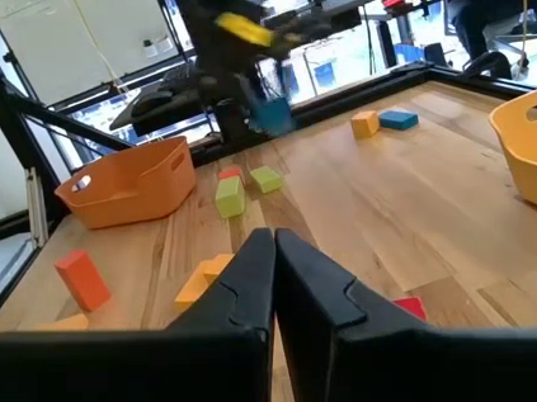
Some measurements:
The end effector points straight at the red block near <75, 268> after shifting 184 millimetres left and 188 millimetres down.
Depth-wise, along the approach, the red block near <75, 268> lies in front of the fingers by 275 millimetres.
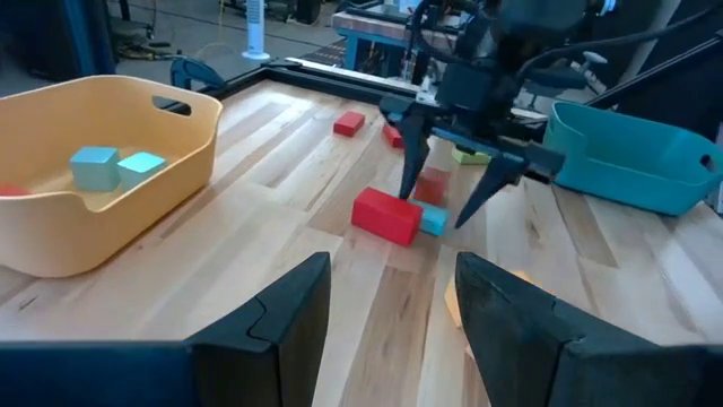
Depth-wise, along the approach, the yellow bin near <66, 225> lies in front of the fingers by 112 millimetres.
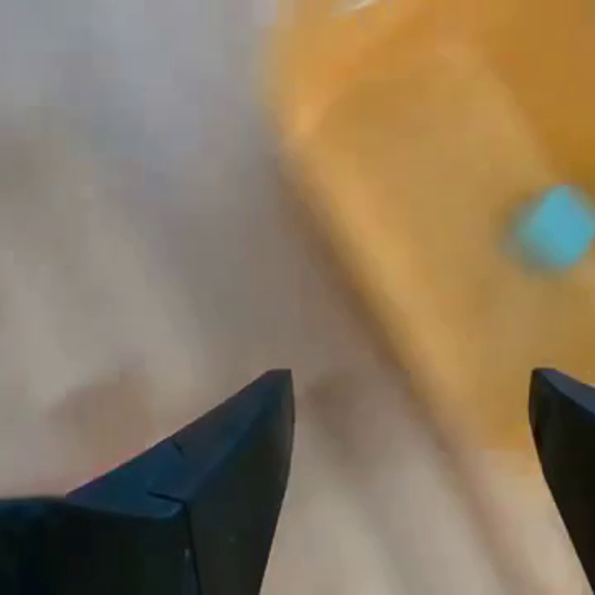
Depth-wise, along the approach, the small blue cube lies in front of the fingers by 148 millimetres.
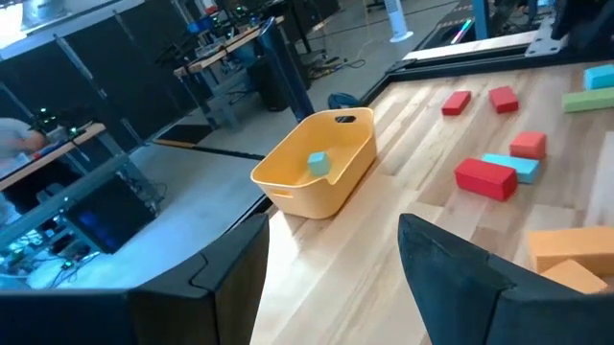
Depth-wise, along the approach, the yellow bin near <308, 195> lies in front of the fingers by 293 millimetres.
